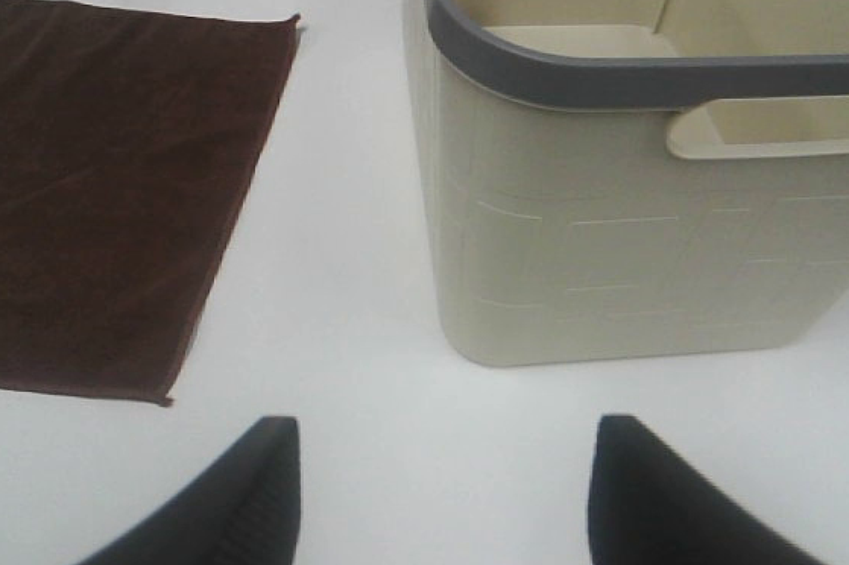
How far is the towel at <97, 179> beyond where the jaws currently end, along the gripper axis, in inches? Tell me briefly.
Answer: 14.6 inches forward.
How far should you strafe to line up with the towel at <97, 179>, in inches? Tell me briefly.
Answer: Roughly 8.2 inches left.
